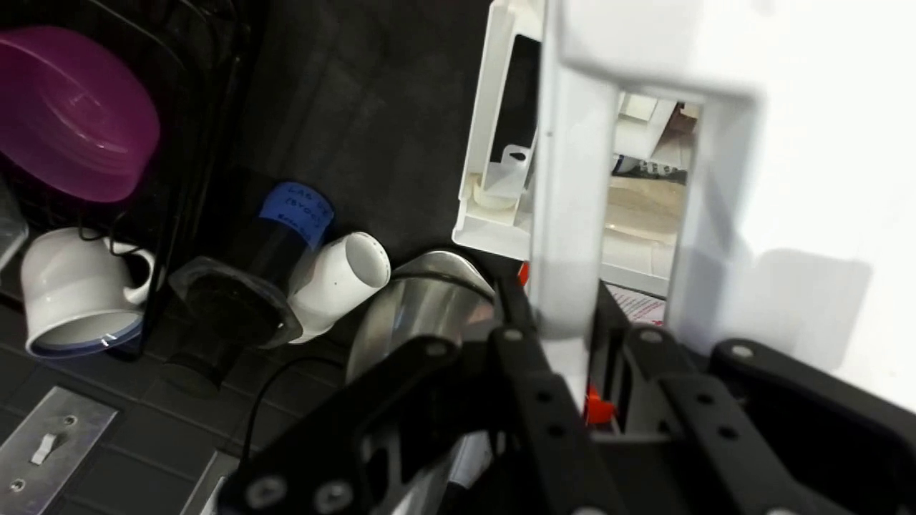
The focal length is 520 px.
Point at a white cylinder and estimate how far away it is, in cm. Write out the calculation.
Position in the image: (343, 282)
Edge pixels: (313, 265), (349, 312)
Span in the image = √((349 - 313)² + (312 - 265)²) = 59 px
Real span ≈ 5.3 cm
Distance from the camera = focal length × real span / span in the image = 520 × 5.3 / 59 = 46.7 cm
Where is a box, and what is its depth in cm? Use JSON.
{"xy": [494, 239], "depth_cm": 40.2}
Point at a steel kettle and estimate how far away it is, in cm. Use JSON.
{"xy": [429, 307], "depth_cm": 46.5}
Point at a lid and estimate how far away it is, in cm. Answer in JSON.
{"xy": [809, 185], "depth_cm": 11.9}
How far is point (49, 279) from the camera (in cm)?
42.5
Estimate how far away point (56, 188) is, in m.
0.41
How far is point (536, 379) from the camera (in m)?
0.10
